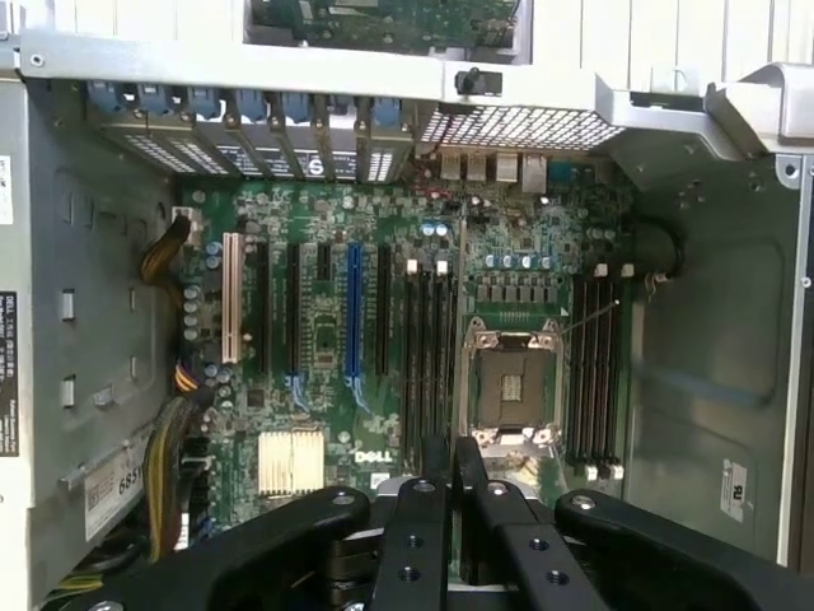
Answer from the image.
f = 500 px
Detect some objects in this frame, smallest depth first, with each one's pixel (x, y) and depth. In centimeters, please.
- black yellow cable bundle: [162, 465], 25.9 cm
- black yellow cable bundle: [155, 264], 27.3 cm
- green circuit board: [412, 27], 31.5 cm
- black RAM slot: [263, 339], 34.2 cm
- black RAM slot: [293, 270], 34.4 cm
- black RAM slot: [323, 251], 34.5 cm
- blue expansion slot: [354, 303], 34.8 cm
- black RAM slot: [384, 252], 34.9 cm
- green motherboard: [333, 330], 35.0 cm
- black RAM slot: [424, 308], 35.4 cm
- black RAM slot: [443, 306], 35.5 cm
- black RAM slot: [431, 350], 35.6 cm
- black RAM slot: [411, 371], 35.6 cm
- black RAM slot: [453, 348], 35.8 cm
- black RAM slot: [592, 329], 36.9 cm
- black RAM slot: [579, 350], 37.0 cm
- black RAM slot: [613, 367], 37.3 cm
- black RAM slot: [599, 432], 37.4 cm

